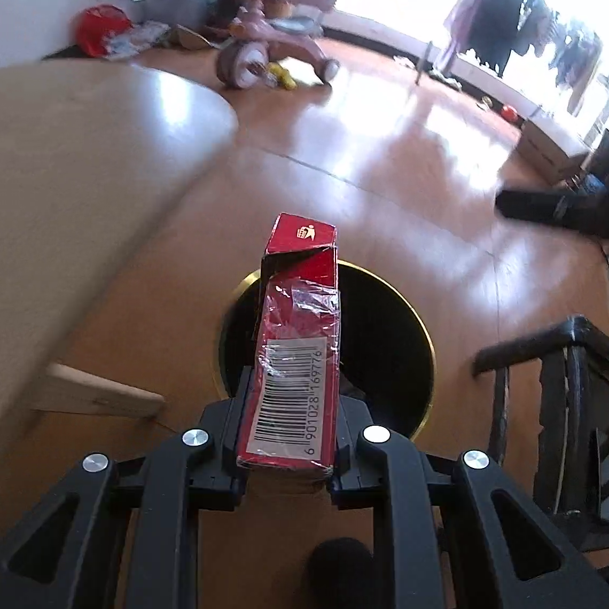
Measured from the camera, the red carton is 7.9 cm away.
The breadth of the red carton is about 2.3 cm.
